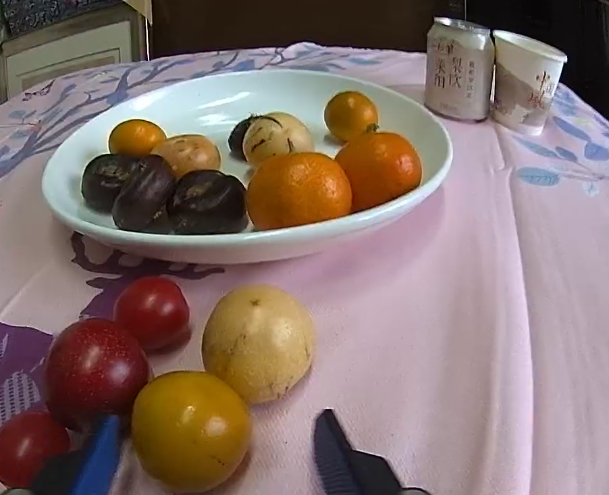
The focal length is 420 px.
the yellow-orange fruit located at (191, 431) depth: 4.0 inches
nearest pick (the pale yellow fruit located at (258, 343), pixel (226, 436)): pixel (226, 436)
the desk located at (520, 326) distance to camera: 6.6 inches
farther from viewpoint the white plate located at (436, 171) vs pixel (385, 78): pixel (385, 78)
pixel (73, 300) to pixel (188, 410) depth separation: 3.0 inches
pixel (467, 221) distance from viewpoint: 9.1 inches
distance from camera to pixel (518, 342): 6.3 inches
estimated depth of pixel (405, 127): 11.2 inches
